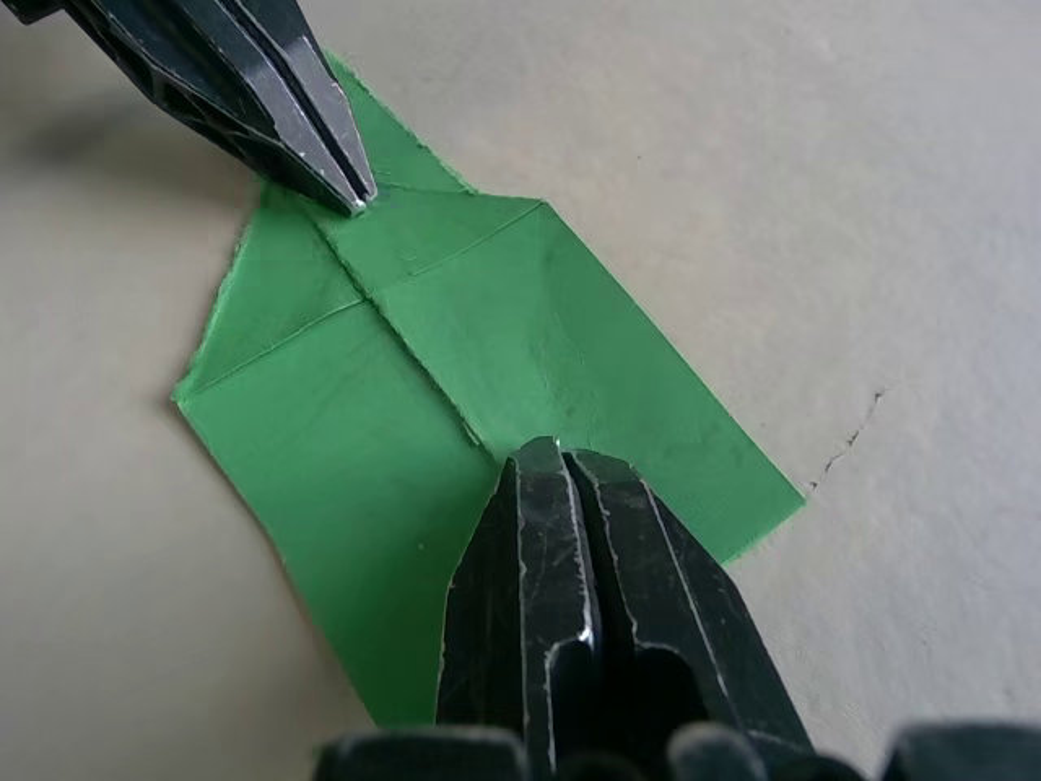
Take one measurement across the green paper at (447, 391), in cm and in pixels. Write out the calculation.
Real span ≈ 7.5 cm
Edges: (274, 541), (597, 263)
Apparent span = √((597 − 274)² + (541 − 263)²) = 426 px
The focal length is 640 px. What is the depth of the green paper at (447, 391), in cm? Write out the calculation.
Distance = focal length × real span / apparent span = 640 × 7.5 / 426 = 11.3 cm
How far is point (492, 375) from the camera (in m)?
0.113
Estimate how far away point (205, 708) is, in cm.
8.8
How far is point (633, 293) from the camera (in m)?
0.120
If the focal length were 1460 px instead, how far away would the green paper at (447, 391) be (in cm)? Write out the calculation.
Distance = focal length × real span / apparent span = 1460 × 7.5 / 426 = 25.7 cm
